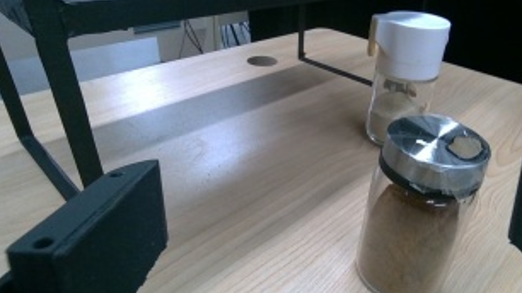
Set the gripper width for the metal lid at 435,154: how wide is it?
59 millimetres
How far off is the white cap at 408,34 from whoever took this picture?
382 millimetres
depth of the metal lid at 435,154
221 millimetres
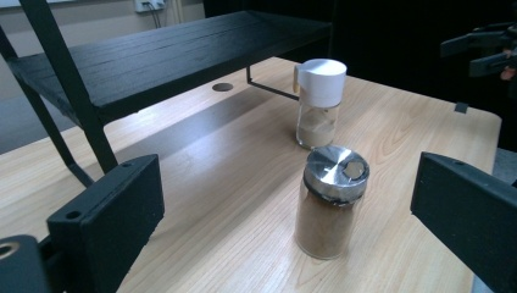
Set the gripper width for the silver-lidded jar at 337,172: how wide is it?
56 millimetres
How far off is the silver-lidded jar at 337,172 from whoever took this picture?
264 millimetres
